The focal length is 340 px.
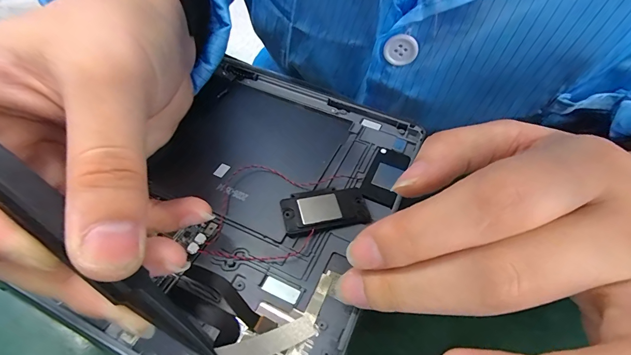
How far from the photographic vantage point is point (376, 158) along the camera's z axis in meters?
0.186

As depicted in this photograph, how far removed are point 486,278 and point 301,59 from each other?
0.200 metres

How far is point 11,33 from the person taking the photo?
0.104 meters

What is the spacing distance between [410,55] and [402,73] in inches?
0.48

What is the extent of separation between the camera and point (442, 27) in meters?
0.190

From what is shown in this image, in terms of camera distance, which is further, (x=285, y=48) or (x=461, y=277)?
(x=285, y=48)

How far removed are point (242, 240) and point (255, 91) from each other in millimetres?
116

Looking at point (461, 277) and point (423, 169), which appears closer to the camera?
point (461, 277)

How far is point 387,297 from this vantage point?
105 mm

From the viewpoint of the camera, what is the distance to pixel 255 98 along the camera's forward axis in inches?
8.96

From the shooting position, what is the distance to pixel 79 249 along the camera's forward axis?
8.6 cm

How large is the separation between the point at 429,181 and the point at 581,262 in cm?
5.1

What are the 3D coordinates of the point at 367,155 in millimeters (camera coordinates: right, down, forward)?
(29, -12, 188)

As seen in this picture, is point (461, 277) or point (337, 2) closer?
point (461, 277)

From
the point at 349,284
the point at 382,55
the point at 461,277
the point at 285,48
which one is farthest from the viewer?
the point at 285,48

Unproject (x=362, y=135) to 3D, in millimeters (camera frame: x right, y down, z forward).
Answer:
(28, -25, 198)

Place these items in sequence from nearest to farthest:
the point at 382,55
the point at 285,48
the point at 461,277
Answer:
the point at 461,277 → the point at 382,55 → the point at 285,48

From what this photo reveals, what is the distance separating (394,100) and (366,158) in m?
0.066

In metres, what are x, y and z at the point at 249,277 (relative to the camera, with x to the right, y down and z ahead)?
(-0.027, 0.041, 0.138)

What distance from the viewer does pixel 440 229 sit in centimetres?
9.2

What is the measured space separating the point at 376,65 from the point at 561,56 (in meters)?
0.098

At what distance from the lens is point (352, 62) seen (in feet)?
0.795

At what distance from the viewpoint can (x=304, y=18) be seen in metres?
0.220
